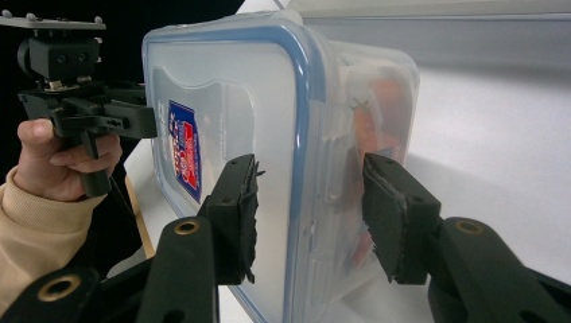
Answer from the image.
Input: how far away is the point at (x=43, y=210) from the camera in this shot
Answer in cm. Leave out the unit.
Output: 29.3
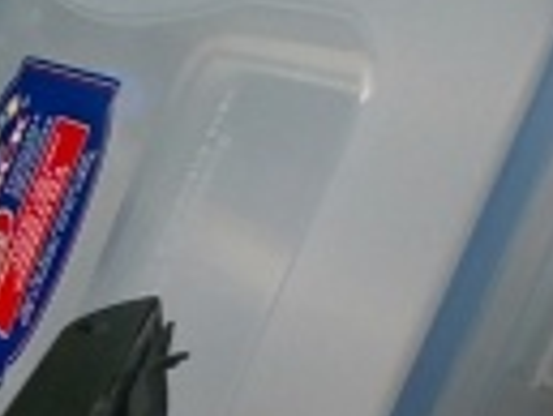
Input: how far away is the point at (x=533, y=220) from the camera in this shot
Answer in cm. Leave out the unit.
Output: 7.8
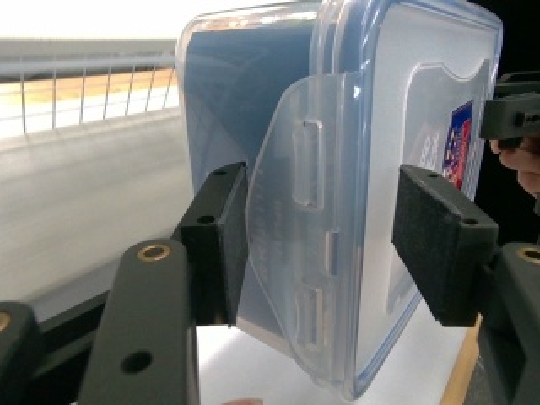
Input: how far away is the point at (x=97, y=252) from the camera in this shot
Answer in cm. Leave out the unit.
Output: 32.3
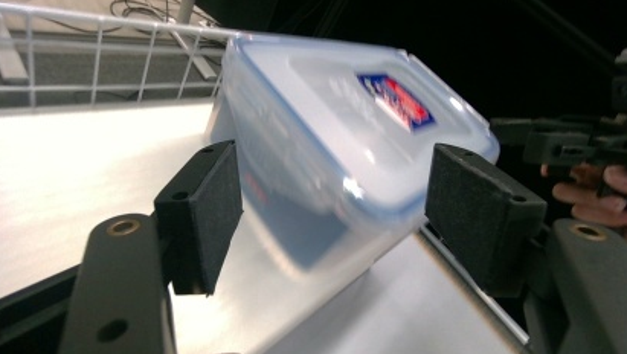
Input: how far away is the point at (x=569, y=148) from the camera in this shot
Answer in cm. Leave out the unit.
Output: 25.0
